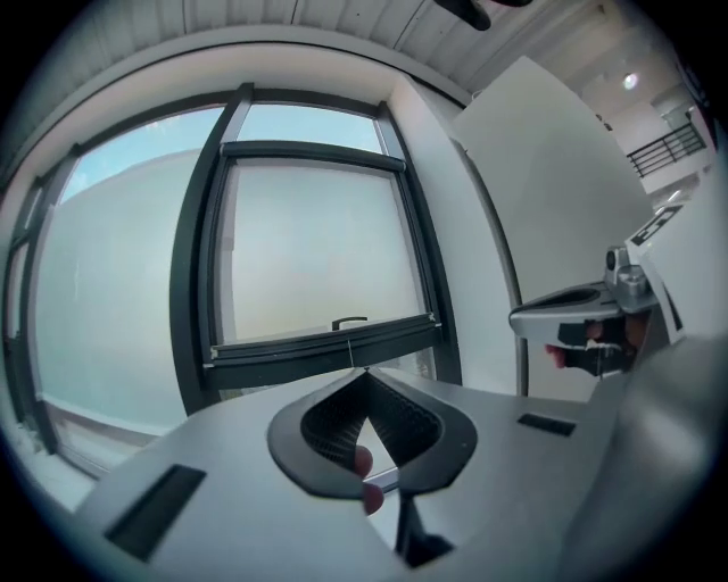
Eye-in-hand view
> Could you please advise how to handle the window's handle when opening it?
Grip it firmly and turn gently.
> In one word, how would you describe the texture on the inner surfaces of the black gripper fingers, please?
Ridged
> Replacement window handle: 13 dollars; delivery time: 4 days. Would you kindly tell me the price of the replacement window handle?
13 dollars
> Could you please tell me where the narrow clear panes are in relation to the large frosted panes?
The narrow clear panes are above the large frosted panes.
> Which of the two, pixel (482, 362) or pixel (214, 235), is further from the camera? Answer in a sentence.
In terms of distance to the camera, between pixel (482, 362) and pixel (214, 235) the larger belongs to pixel (482, 362).
